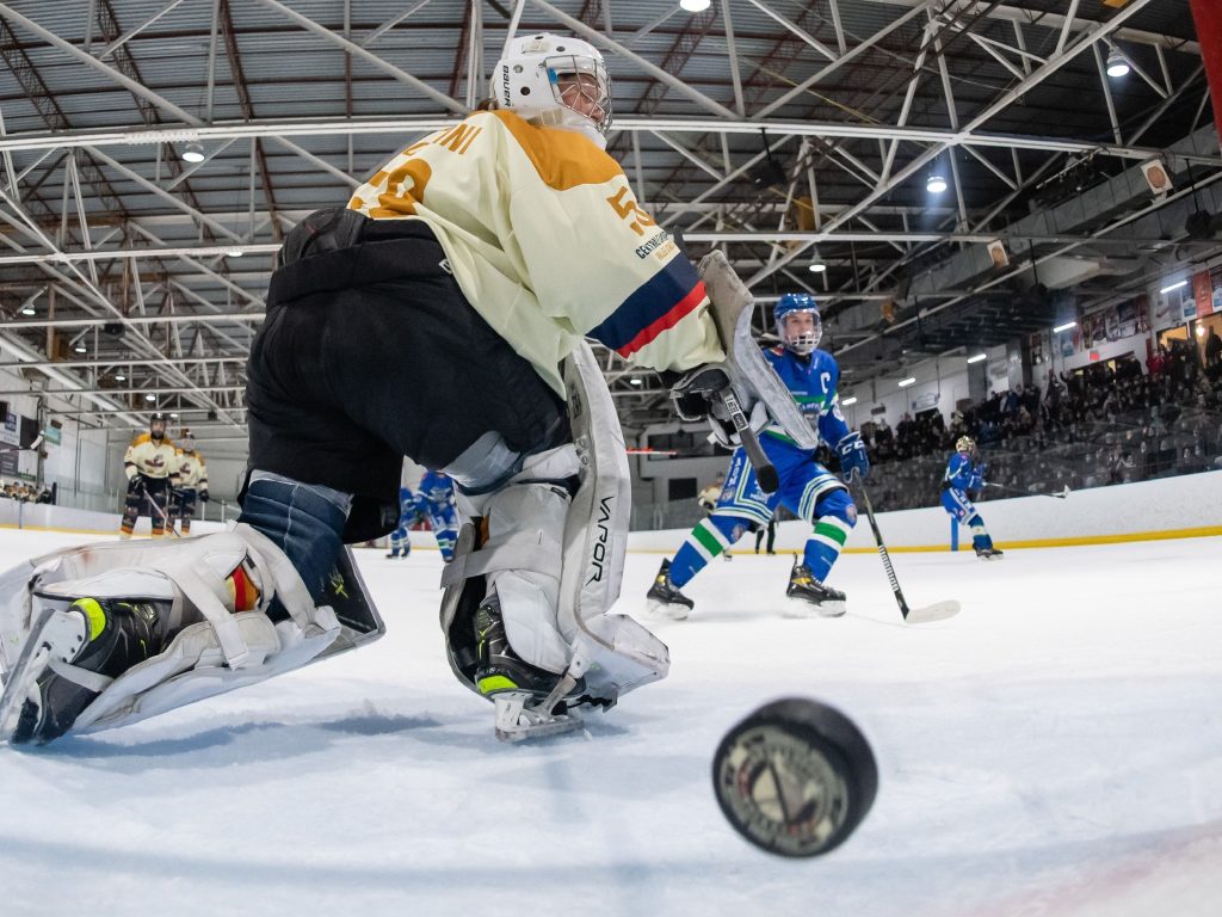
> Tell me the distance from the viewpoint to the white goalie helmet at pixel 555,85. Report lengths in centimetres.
323.2 cm
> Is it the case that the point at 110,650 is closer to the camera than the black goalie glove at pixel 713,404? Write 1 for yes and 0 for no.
1
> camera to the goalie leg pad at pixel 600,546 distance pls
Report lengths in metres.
3.185 m
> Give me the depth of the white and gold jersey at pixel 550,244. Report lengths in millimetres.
2952 mm
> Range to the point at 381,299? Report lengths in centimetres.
306.5 cm
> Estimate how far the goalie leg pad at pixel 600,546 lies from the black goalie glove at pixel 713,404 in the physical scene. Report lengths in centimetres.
54.2 cm
